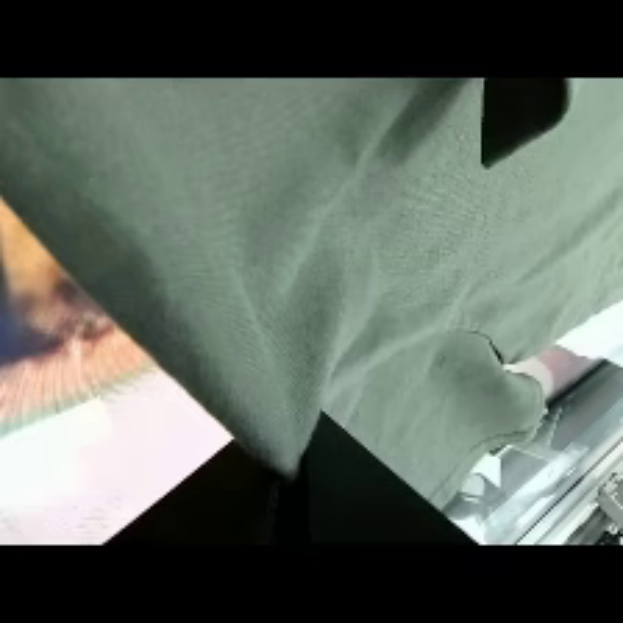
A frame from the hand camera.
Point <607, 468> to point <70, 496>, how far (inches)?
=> 23 in.
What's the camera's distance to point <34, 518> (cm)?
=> 17 cm.
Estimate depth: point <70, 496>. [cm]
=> 18 cm.
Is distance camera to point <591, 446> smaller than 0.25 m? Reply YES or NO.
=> NO.
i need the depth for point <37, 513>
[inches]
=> 7 in.
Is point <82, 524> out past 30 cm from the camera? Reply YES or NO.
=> NO.
